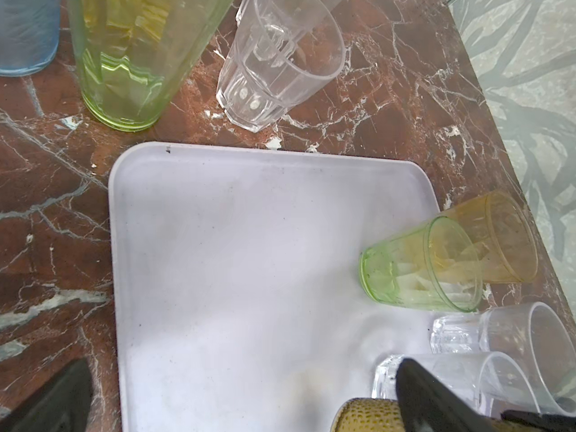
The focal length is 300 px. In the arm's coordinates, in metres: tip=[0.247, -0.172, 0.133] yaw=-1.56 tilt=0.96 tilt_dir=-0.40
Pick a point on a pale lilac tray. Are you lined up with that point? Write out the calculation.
Pale lilac tray: at (214, 264)
Where the gripper would land if it went straight down: (153, 355)
Error right in the image ≈ 0.040 m
Error up in the image ≈ 0.058 m
Image right, in the arm's axes = (cos(yaw), sin(yaw)) = (cos(-1.56), sin(-1.56)) = (0.011, -1.000)
Image up, in the arm's axes = (-sin(yaw), cos(yaw)) = (1.000, 0.011)
Move = error right × image right + error up × image up = 0.040 × (0.011, -1.000) + 0.058 × (1.000, 0.011) = (0.058, -0.039) m
New position = tip + move = (0.247, -0.172) + (0.058, -0.039) = (0.305, -0.211) m
Distance to move = √(0.058² + (-0.039)²) = 0.070 m
Lined up (within 0.02 m)? 0.070 ≥ 0.02, so no
